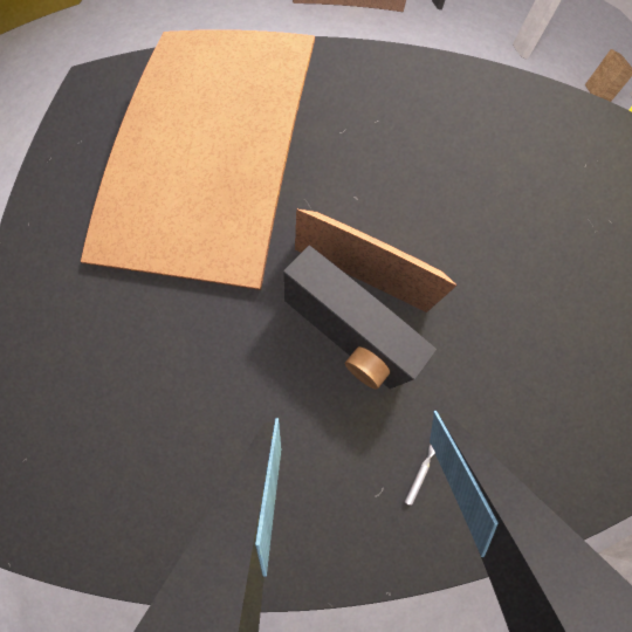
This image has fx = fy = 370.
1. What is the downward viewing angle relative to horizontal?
approx. 72°
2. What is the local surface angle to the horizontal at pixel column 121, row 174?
approx. 14°
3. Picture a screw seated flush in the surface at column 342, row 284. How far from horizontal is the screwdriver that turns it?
approx. 90°
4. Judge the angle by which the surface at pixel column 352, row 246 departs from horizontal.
approx. 90°
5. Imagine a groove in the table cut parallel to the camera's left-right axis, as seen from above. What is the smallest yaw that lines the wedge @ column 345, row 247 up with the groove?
approx. 26°
